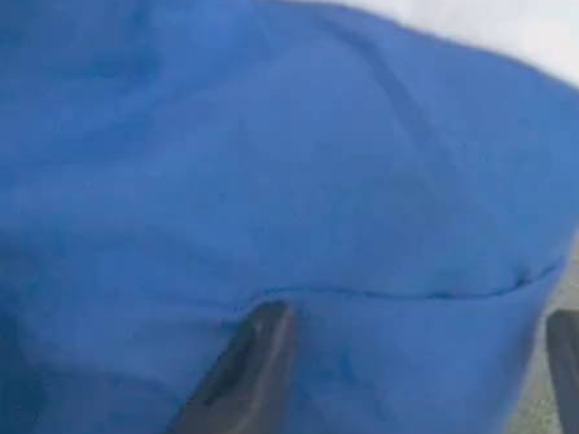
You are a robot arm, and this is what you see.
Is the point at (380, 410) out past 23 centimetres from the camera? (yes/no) no
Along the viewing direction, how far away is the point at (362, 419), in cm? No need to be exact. 11 centimetres
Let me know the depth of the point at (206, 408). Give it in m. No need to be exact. 0.08 metres
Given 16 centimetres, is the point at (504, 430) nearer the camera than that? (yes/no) yes
